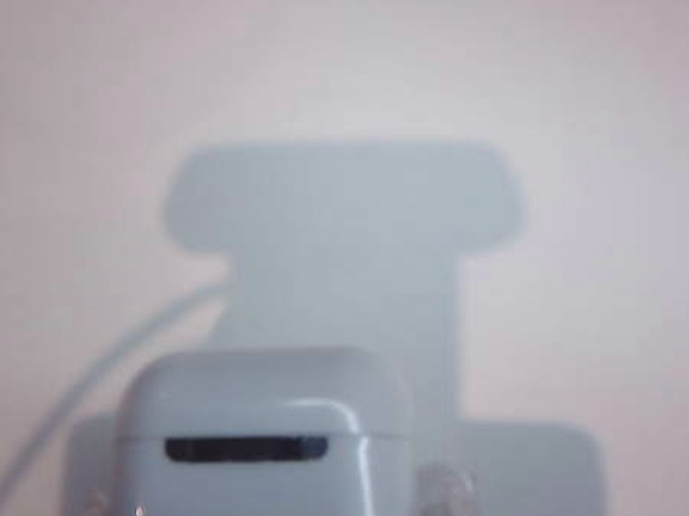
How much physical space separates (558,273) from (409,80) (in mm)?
60

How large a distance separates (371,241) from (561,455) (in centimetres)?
6.5

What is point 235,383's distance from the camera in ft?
0.322

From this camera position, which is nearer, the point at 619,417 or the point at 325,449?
the point at 325,449

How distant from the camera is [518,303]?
0.536 feet

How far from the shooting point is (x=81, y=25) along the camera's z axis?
0.187 metres

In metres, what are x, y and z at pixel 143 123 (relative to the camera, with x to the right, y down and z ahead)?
(-0.052, -0.035, 0.179)

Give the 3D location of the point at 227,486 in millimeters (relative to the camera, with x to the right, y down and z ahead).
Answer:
(-15, 30, 91)

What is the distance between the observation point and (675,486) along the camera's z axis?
0.501 feet

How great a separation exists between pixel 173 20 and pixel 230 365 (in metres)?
0.119

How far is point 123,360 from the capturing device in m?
0.166

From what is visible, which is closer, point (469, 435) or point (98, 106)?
point (469, 435)

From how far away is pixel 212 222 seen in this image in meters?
0.172

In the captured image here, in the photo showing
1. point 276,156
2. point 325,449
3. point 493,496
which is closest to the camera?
point 325,449

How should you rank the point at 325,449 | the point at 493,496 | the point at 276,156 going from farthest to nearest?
1. the point at 276,156
2. the point at 493,496
3. the point at 325,449

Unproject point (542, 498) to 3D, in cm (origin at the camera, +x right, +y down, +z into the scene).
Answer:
(4.3, 5.3, 15.4)

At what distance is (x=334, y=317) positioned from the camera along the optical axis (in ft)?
0.541

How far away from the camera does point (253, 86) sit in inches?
7.08

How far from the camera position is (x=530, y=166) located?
17.1cm

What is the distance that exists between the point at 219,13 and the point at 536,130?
0.088 metres

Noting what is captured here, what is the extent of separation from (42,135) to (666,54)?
15.9 cm
